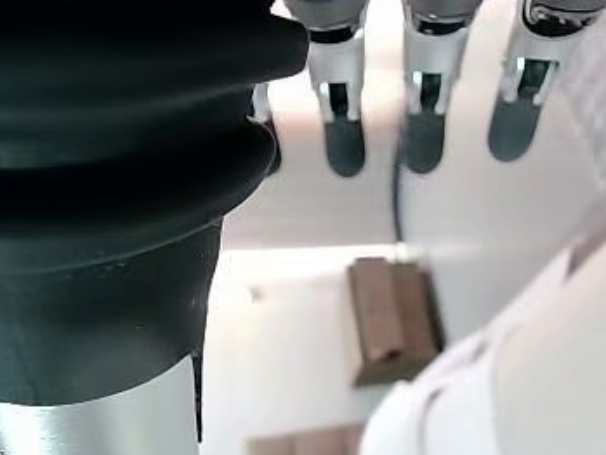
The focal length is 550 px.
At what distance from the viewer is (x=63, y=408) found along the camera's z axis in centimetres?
5.9

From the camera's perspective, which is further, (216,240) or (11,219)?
(216,240)

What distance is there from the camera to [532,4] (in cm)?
13.3

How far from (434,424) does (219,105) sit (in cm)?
101.1

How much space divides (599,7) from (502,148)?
60 millimetres

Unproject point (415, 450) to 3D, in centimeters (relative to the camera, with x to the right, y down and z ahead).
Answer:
(23.0, 44.8, 103.8)

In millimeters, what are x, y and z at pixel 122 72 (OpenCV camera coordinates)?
(-15, -13, 50)

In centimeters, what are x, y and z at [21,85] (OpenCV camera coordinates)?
(-2.2, -1.1, 4.7)

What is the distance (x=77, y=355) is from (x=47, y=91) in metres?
0.03

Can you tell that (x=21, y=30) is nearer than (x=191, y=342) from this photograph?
Yes

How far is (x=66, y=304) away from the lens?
5.4 centimetres

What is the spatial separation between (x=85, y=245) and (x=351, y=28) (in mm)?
110

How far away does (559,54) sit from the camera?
15.3cm

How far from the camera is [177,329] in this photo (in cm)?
6.4

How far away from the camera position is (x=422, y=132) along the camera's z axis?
0.18 m

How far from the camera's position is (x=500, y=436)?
2.294 feet

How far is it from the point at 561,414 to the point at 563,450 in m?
0.04

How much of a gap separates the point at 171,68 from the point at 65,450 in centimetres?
4.3

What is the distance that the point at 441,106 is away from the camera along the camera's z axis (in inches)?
6.88

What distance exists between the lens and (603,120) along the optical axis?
1152mm
